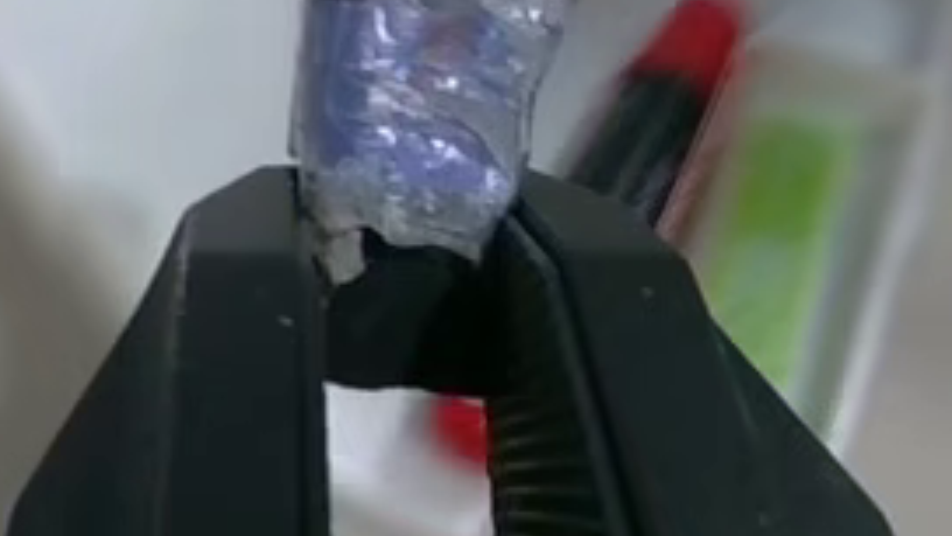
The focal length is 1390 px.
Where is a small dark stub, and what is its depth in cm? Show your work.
Location: (414, 29)
Edge pixels: (302, 29), (561, 29)
Span in the image = 561 - 302 = 259 px
Real span: about 1.8 cm
Distance from the camera = focal length * real span / span in the image = 1390 * 1.8 / 259 = 9.7 cm
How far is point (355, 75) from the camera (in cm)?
9.3
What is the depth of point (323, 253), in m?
0.089
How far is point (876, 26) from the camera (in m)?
0.291
